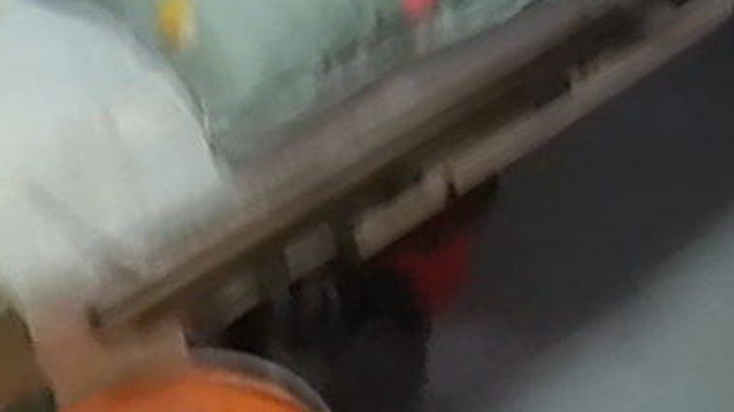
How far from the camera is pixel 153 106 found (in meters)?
1.126

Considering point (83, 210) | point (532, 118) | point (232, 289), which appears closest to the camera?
point (83, 210)

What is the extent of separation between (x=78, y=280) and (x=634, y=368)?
770 mm

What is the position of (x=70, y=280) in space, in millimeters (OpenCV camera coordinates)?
(-256, 64, 1053)

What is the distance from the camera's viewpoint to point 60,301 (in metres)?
1.056

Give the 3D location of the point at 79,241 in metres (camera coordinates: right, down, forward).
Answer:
(-0.250, 0.031, 1.062)

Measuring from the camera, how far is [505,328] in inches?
69.03

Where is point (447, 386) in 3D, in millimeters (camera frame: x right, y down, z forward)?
(109, 241, 1629)

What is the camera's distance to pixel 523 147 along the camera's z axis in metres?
1.538

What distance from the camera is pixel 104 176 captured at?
3.545 feet

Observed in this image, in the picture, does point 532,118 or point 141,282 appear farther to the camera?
point 532,118

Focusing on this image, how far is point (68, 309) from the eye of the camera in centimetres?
106.0

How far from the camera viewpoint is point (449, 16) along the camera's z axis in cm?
125.9

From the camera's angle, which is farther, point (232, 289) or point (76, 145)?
point (232, 289)

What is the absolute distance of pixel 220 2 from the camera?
113.4 cm

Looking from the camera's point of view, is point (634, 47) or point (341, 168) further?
point (634, 47)

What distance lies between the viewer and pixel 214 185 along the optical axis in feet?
3.685

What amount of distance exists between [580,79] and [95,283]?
0.759 m

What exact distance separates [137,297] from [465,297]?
70.1cm

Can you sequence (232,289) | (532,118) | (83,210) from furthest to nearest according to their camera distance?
(532,118) → (232,289) → (83,210)

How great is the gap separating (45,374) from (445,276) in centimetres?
70.7

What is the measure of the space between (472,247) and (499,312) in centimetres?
11.5

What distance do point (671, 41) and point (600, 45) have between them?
21.4 cm
